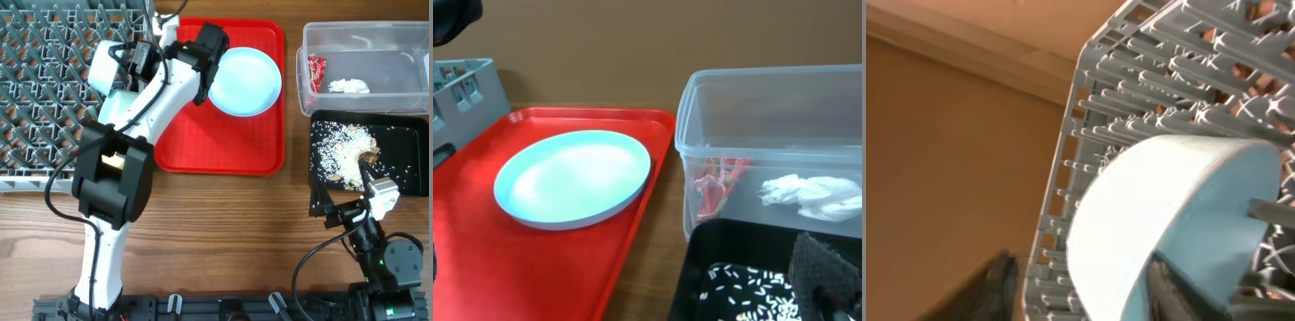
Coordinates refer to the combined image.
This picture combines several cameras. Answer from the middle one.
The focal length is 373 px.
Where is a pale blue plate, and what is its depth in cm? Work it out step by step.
Position in the image: (573, 178)
Edges: (496, 199), (651, 160)
Span in the image = sqrt((651 - 496)**2 + (199 - 160)**2) = 160 px
Physical span ~ 18.5 cm
Depth = focal length * physical span / span in the image = 373 * 18.5 / 160 = 43.1 cm
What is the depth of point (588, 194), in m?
0.422
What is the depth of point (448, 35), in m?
0.316
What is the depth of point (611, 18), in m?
0.584
